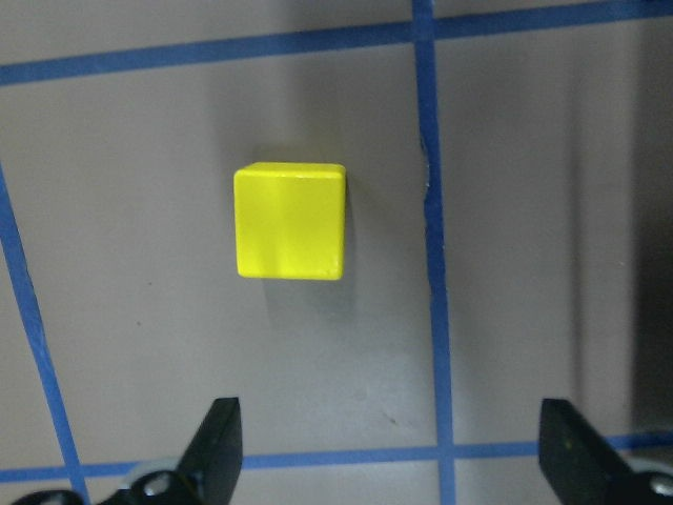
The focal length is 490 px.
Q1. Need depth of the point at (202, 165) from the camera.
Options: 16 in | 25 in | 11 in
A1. 11 in

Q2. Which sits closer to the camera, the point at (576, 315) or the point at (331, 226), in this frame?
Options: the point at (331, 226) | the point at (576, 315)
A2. the point at (331, 226)

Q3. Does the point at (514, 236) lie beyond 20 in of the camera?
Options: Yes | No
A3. No

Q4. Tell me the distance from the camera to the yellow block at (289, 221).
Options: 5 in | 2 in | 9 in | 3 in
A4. 9 in

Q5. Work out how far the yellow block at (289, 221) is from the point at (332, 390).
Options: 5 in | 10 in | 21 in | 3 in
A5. 5 in

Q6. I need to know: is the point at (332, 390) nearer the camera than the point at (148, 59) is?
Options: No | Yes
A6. No

